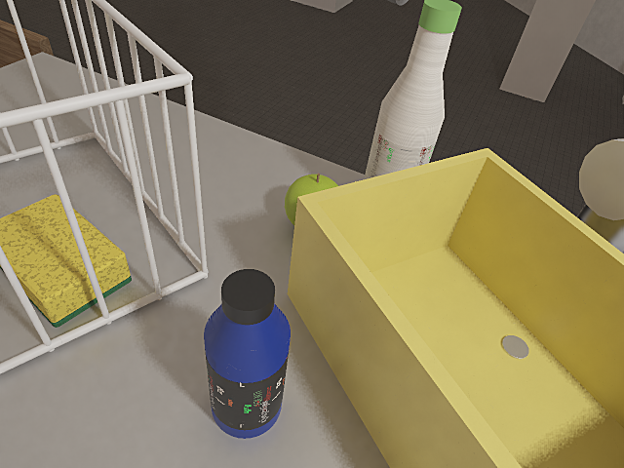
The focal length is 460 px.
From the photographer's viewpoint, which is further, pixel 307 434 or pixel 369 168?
pixel 369 168

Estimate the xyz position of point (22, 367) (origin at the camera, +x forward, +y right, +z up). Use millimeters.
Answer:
(356, -224, -103)

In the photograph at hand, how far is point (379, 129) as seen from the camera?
0.436m

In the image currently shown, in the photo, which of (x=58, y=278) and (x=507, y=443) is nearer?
(x=507, y=443)

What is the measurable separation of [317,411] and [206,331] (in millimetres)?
129

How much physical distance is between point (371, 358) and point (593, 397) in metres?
0.217

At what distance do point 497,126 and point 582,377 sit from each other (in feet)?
6.976

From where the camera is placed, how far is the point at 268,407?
0.312 meters

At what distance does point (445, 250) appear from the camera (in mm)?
495

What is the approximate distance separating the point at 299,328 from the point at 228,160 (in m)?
0.259

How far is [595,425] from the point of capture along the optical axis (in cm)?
36.8

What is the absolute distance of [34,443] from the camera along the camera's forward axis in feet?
1.044

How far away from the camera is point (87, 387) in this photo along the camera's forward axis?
1.148 ft

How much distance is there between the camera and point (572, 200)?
1906mm

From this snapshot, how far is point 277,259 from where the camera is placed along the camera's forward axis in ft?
1.521

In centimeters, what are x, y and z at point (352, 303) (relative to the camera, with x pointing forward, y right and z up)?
(31.5, 2.8, -4.8)

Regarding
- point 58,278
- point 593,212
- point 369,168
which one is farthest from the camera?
point 369,168

